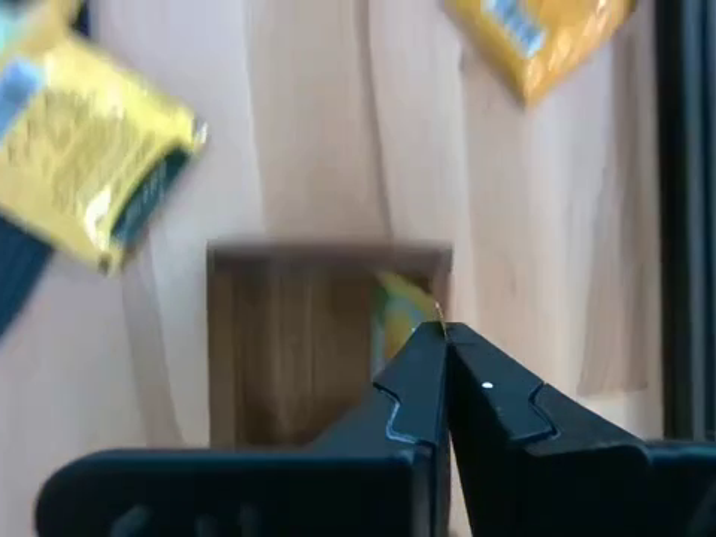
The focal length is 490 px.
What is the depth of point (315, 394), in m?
0.199
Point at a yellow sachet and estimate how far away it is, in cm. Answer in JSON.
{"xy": [66, 143], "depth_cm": 16.9}
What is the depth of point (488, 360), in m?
0.085
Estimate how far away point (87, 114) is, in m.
0.170
